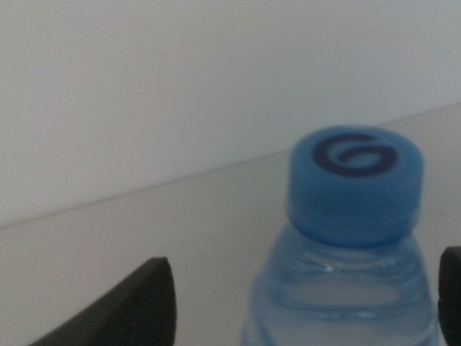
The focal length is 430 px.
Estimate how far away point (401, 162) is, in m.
0.401
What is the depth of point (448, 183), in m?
0.383
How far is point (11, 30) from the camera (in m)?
0.277
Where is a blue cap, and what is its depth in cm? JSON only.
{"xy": [355, 163], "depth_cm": 40.2}
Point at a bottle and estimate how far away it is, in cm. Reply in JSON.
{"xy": [340, 294], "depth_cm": 28.1}
